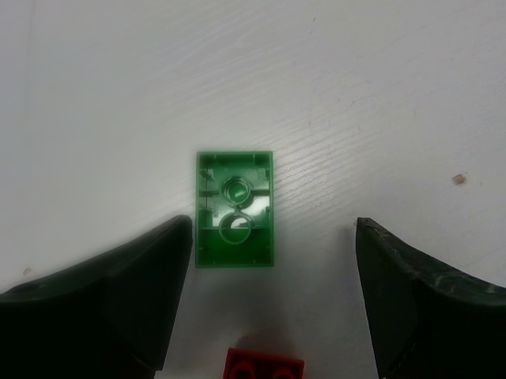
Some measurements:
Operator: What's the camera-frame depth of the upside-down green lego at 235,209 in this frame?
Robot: 14.9 cm
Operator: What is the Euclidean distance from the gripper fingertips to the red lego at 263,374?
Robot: 6.1 cm
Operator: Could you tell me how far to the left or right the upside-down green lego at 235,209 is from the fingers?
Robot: left: 1.5 cm
